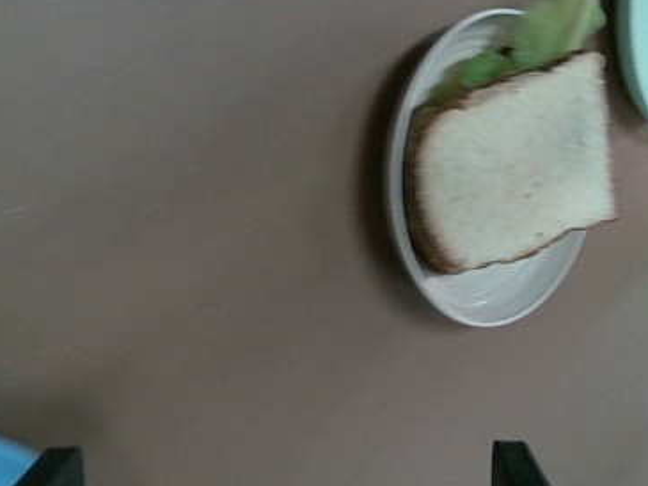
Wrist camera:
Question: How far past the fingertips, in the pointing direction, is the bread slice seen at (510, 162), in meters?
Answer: About 0.232 m.

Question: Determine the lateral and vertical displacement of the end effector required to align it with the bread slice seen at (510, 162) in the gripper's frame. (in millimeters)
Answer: Right: 109 mm and up: 62 mm.

